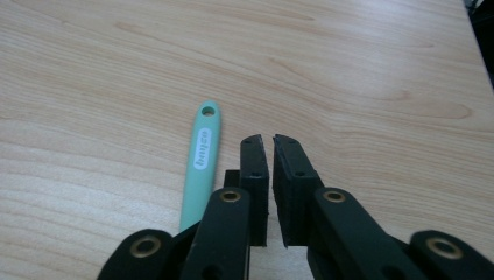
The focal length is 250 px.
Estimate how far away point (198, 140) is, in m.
0.133
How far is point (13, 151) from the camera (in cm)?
12.9
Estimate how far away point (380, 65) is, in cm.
18.4
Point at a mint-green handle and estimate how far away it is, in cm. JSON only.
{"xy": [206, 131], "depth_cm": 13.6}
